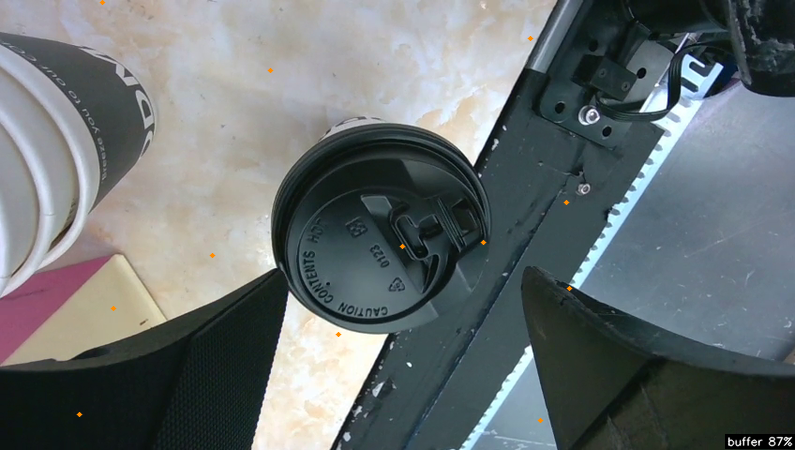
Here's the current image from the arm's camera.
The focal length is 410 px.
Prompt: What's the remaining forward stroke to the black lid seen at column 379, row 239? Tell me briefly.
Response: Something like 1.3 cm.

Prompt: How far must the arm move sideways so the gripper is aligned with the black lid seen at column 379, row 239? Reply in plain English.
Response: For the black lid seen at column 379, row 239: 0.9 cm left.

